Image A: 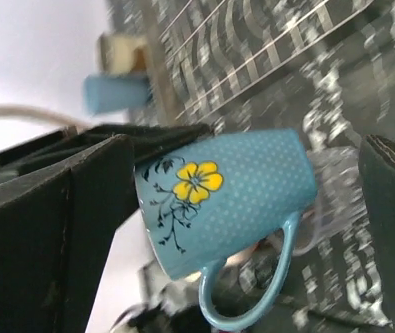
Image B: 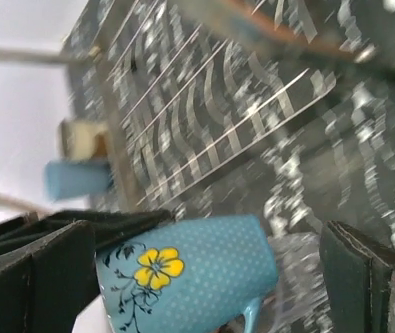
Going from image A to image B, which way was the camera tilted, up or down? up
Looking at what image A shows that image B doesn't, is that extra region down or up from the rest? down
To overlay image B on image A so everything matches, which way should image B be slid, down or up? up
